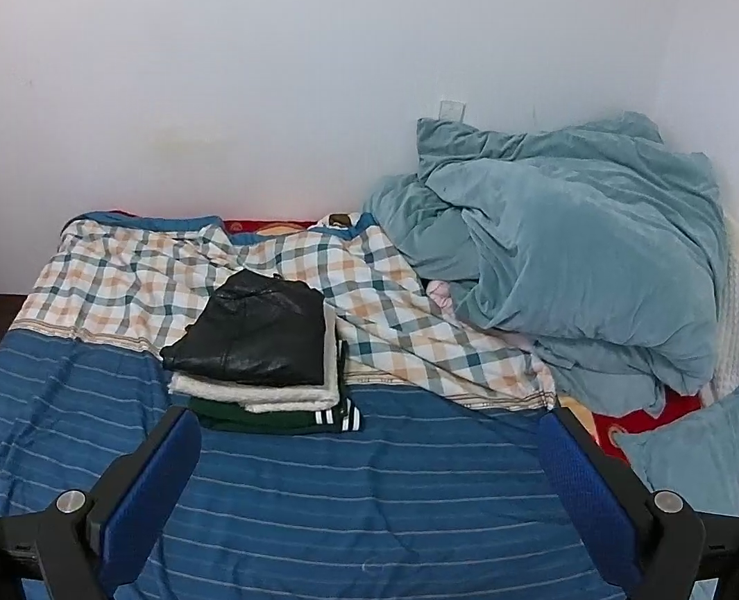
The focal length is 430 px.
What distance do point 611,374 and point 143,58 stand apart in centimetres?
146.1

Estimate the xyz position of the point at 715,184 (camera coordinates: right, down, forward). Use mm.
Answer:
(885, -290, 802)

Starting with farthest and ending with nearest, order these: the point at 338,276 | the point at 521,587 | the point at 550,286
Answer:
the point at 338,276 > the point at 550,286 > the point at 521,587

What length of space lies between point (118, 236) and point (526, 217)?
3.751ft

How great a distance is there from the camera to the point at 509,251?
859mm

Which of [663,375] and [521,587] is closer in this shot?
[521,587]

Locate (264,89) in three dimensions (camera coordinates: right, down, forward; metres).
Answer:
(-0.290, -0.578, 1.054)

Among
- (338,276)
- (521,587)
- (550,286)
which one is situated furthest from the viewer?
(338,276)

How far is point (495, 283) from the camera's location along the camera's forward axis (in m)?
0.890

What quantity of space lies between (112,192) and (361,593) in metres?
1.323

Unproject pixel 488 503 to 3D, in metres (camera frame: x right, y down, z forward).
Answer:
(0.213, 0.366, 0.687)

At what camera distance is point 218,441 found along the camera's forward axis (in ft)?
2.429

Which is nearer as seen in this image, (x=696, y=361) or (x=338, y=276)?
(x=696, y=361)

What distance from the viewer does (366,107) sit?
1.112 meters

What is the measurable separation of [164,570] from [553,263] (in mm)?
885

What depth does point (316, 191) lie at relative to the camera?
1.270 metres

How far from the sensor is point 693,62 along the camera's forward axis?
34.12 inches

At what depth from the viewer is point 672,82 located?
97.8 cm

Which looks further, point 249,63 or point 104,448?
point 249,63

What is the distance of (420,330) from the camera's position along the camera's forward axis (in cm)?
95.4

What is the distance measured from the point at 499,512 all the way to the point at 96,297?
1064 mm

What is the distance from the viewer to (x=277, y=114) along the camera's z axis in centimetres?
110.6

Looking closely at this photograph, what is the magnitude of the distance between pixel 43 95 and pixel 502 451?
159.7cm
